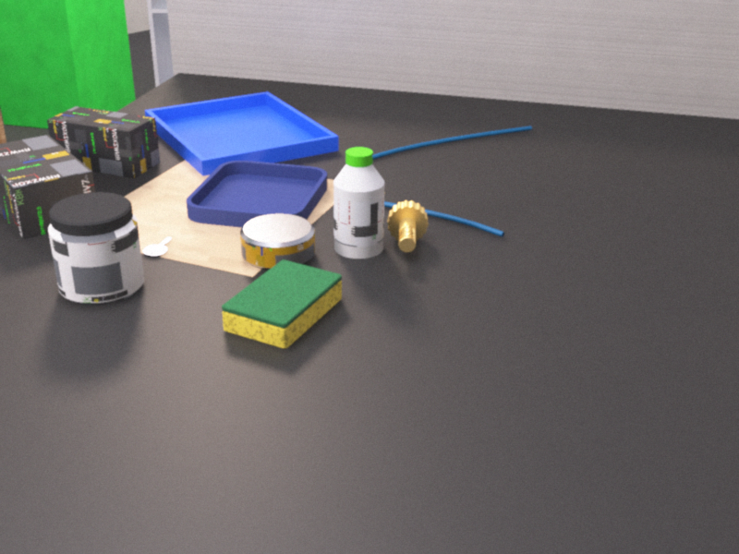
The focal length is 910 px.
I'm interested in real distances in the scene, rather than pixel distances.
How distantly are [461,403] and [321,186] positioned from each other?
47.4 cm

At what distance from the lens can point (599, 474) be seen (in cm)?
72.2

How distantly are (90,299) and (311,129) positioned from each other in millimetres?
567

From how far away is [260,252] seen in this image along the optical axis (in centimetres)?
100.9

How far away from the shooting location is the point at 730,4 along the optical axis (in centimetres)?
143.7

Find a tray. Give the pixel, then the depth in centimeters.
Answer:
(240, 131), 142.3 centimeters

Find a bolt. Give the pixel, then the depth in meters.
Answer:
(407, 223), 1.055 meters

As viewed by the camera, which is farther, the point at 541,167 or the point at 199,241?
the point at 541,167

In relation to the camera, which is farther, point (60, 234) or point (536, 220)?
point (536, 220)

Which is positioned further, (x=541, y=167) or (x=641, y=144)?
(x=641, y=144)

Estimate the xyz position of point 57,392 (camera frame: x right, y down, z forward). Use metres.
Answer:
(-0.278, 0.103, 0.812)

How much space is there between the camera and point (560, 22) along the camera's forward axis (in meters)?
1.513

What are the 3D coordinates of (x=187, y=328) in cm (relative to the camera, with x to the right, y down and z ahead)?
(-18.2, 5.1, 91.1)

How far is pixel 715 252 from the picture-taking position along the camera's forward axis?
3.521 ft

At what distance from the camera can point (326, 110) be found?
1.533m

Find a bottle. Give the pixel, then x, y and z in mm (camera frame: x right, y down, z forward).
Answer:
[358,207], at (-12, -78, 1019)

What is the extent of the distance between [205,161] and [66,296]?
0.370 m

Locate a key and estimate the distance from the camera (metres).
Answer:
[157, 249], 1.057 metres

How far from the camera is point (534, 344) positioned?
89.0 cm

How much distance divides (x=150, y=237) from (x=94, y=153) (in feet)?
0.793

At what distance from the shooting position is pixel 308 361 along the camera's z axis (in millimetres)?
860
